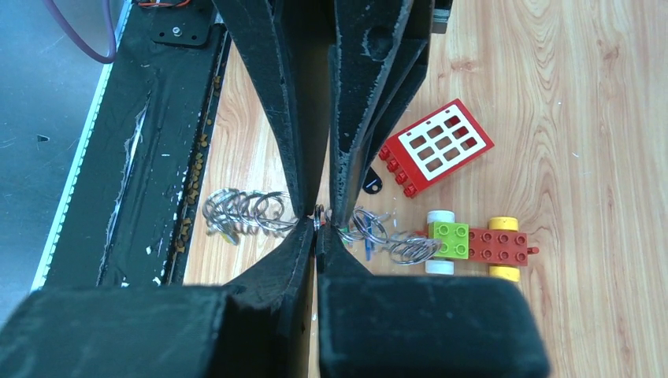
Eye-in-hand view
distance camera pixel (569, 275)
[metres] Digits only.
0.34
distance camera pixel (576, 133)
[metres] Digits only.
0.38
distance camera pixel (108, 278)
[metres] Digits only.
0.34
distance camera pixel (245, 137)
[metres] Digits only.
0.38
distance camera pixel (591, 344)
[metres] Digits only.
0.33
